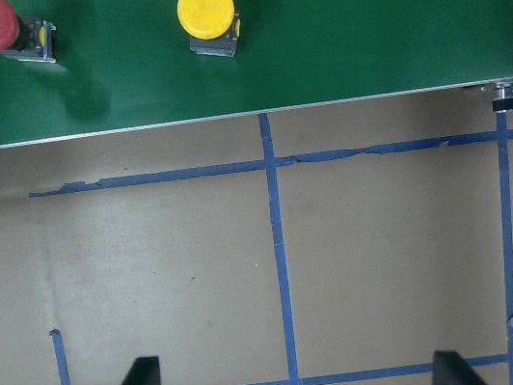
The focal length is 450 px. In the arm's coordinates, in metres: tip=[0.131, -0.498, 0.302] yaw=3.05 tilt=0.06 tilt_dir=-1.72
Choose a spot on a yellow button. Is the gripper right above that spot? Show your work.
Yellow button: at (205, 8)
Where the gripper would land: (272, 241)
Offset right in the image ≈ -0.046 m
Offset up in the image ≈ 0.188 m
Image right, in the arm's axes = (cos(yaw), sin(yaw)) = (cos(3.05), sin(3.05)) = (-0.996, 0.091)
Image up, in the arm's axes = (-sin(yaw), cos(yaw)) = (-0.091, -0.996)
Move = offset right × image right + offset up × image up = -0.046 × (-0.996, 0.091) + 0.188 × (-0.091, -0.996) = (0.029, -0.191) m
New position = tip + move = (0.131, -0.498) + (0.029, -0.191) = (0.160, -0.689) m
Length of the move = √(0.029² + (-0.191)²) = 0.193 m
Lined up (within 0.02 m)? 0.193 ≥ 0.02, so no
